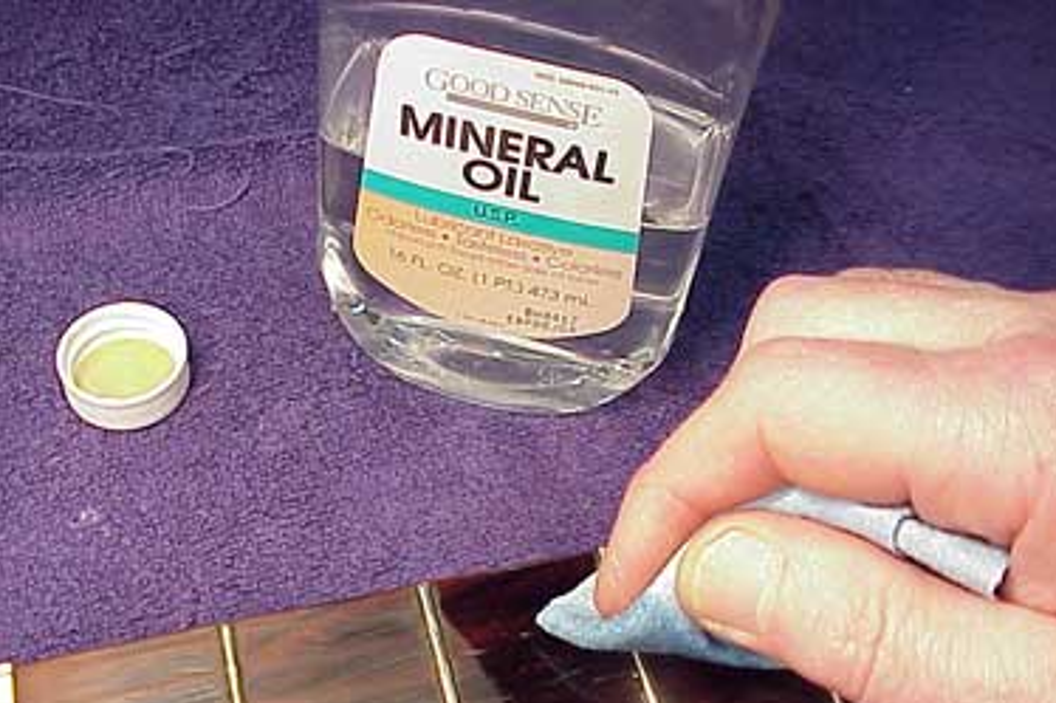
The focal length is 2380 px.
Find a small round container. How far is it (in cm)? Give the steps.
Position in the image: (125, 365)
Edges: (60, 382), (184, 345)
Size in the image = √((184 - 60)² + (382 - 345)²) = 129 px
Physical size ≈ 2.8 cm
Distance = focal length · physical size / size in the image = 2380 · 2.8 / 129 = 51.7 cm
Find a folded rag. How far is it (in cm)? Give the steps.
Position in the image: (831, 512)
Edges: (549, 631), (1006, 551)
Size in the image = √((1006 - 549)² + (631 - 551)²) = 464 px
Physical size ≈ 7.3 cm
Distance = focal length · physical size / size in the image = 2380 · 7.3 / 464 = 37.4 cm
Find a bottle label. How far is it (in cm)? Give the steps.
Position in the image: (504, 190)
Edges: (379, 74), (631, 306)
Size in the image = √((631 - 379)² + (306 - 74)²) = 343 px
Physical size ≈ 6.5 cm
Distance = focal length · physical size / size in the image = 2380 · 6.5 / 343 = 45.1 cm
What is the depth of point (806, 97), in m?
0.58
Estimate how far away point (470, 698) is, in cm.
39.5
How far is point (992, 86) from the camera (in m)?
0.59
